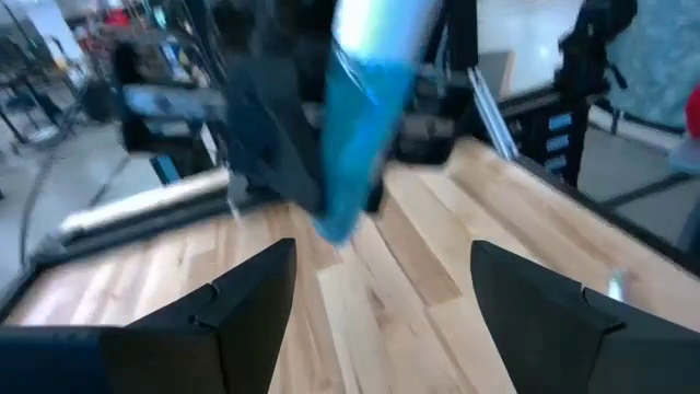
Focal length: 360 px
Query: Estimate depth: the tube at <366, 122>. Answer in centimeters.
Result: I'd say 10.2 cm.
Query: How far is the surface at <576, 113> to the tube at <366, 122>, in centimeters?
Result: Close to 68.4 cm.
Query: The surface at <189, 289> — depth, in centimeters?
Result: Looks like 43.6 cm.
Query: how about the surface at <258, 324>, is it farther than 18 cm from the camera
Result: no
